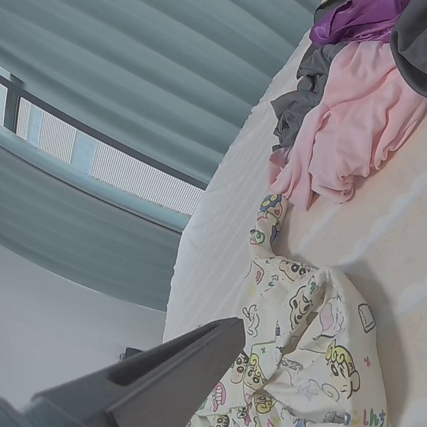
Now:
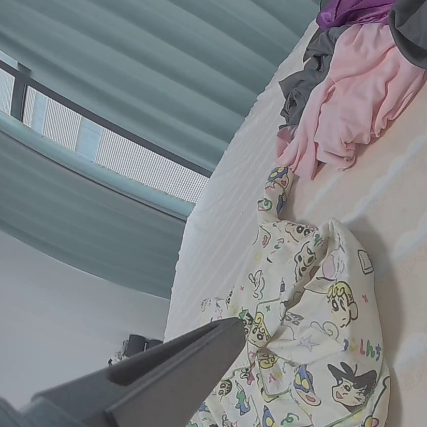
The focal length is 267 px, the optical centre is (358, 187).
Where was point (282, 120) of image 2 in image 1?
[276, 140]
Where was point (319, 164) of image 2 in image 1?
[314, 195]
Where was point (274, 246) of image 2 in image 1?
[268, 283]
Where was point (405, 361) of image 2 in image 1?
[410, 425]
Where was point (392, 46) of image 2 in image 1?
[393, 68]
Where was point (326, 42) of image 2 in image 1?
[320, 60]
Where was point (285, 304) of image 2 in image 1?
[281, 349]
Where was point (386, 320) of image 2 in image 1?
[391, 381]
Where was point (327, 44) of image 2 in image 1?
[322, 63]
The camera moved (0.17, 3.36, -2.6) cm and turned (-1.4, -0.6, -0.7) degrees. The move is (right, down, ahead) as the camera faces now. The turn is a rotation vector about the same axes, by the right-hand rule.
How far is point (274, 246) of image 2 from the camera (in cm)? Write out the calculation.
Same point in image 1: (268, 283)
Lens distortion: too large to triangulate
Estimated depth: about 35.8 cm
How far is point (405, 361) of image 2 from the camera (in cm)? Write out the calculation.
Same point in image 1: (410, 425)
Lens distortion: too large to triangulate
Estimated depth: about 17.5 cm
